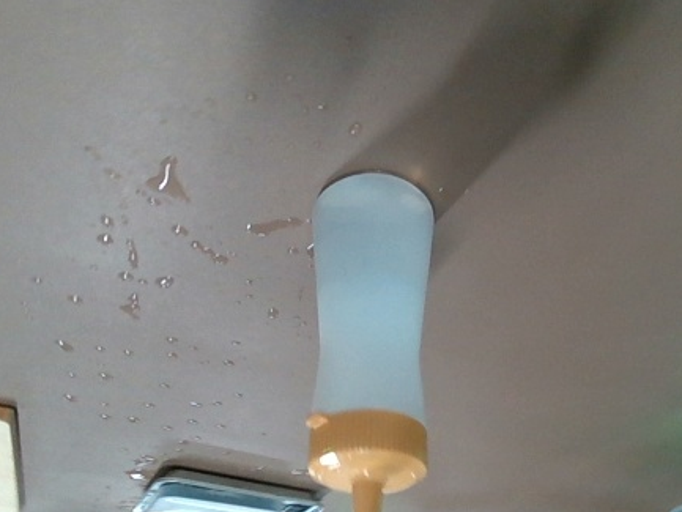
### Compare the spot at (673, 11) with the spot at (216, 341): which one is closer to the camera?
the spot at (673, 11)

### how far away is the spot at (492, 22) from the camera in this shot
269 mm

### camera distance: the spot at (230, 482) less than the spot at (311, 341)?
no

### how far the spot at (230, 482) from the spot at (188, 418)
155 mm

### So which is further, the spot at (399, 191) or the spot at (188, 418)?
the spot at (188, 418)

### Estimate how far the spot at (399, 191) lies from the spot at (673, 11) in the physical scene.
153 mm

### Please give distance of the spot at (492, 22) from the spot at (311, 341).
282 mm

